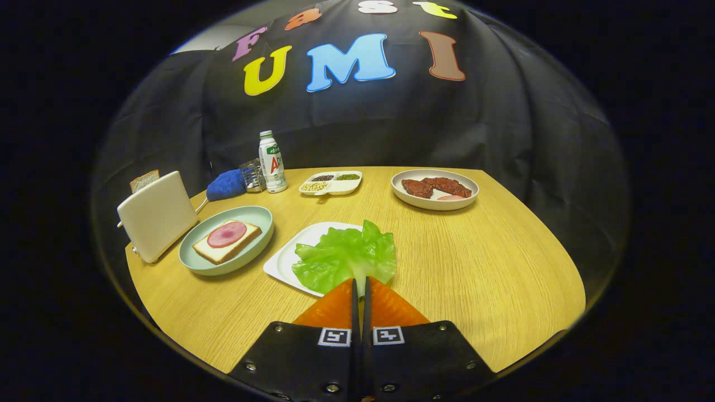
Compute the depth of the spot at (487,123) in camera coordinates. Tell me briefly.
Looks like 0.506m.

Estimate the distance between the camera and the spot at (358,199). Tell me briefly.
Roughly 0.415m.

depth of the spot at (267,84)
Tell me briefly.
About 0.613m from the camera.

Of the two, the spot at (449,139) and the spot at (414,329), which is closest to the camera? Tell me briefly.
the spot at (414,329)

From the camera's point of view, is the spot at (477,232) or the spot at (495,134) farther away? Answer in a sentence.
The spot at (495,134), it's more distant.

